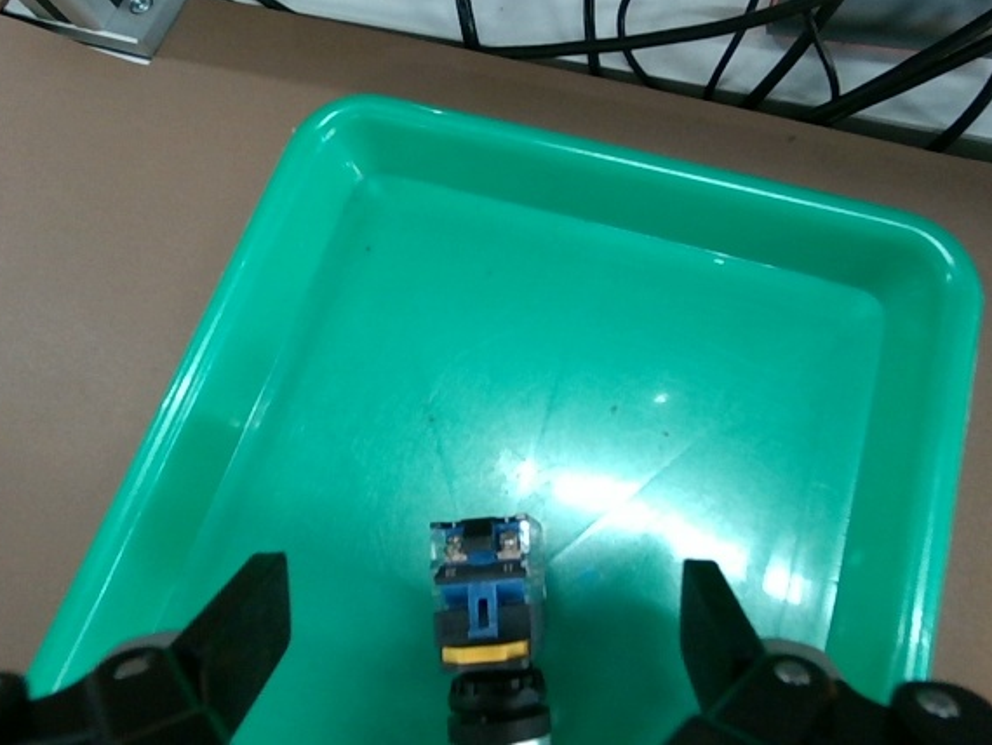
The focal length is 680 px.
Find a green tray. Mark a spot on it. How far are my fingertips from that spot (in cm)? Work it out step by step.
Where the fingertips would meet: pixel (490, 575), depth ≈ 16.4 cm
Green tray: pixel (474, 317), depth ≈ 25.5 cm
Forward = object depth - fingertip depth = 25.5 - 16.4 = 9.1 cm
Right of the fingertips ≈ -1.2 cm
Down from the fingertips ≈ -6.5 cm
Straight-line distance = √(forward² + right² + down²) = √(9.1² + (-1.2)² + (-6.5)²) = 11.2 cm
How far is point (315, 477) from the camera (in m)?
0.242
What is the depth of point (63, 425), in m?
0.259
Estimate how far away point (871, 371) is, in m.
0.233
